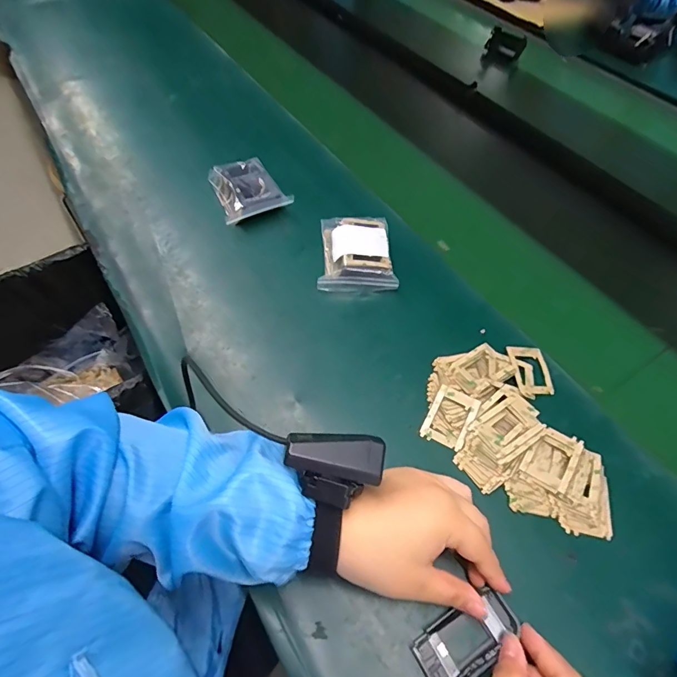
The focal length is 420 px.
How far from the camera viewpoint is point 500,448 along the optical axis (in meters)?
0.370

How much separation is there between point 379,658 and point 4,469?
0.274m

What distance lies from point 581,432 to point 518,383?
70 millimetres

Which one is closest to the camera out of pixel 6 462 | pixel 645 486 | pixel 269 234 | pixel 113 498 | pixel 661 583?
pixel 6 462

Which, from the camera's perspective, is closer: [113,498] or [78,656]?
[78,656]

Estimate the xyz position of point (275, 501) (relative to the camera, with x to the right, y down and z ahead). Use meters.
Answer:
(-0.041, 0.106, 0.270)

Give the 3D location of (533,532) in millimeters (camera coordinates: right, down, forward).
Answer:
(161, 160, 346)

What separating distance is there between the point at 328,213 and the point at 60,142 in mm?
421

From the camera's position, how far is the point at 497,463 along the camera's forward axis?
36.5 centimetres

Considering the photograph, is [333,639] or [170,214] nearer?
[333,639]

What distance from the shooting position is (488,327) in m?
0.456

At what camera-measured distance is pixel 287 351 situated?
0.455 meters

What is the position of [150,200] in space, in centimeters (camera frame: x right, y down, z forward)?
(-25.1, -18.4, 55.9)

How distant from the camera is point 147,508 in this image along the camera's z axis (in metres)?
0.277

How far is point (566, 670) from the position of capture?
26.5 cm

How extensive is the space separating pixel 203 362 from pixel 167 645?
0.245 metres

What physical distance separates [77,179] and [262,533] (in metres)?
0.561

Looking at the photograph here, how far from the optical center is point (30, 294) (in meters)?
0.697

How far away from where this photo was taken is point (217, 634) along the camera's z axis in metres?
0.389

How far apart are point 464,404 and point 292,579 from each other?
0.210 m

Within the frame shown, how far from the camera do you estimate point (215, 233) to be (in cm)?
52.0

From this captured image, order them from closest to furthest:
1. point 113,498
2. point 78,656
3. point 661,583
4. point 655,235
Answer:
1. point 78,656
2. point 113,498
3. point 661,583
4. point 655,235

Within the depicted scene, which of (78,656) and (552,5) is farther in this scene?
(552,5)
